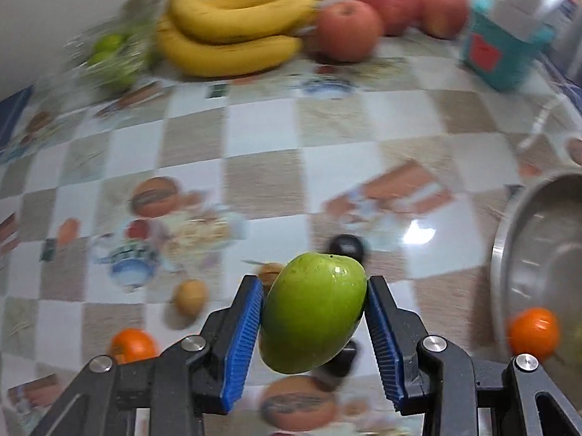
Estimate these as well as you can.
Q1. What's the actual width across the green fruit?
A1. 34 mm

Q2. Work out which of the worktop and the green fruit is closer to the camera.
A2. the green fruit

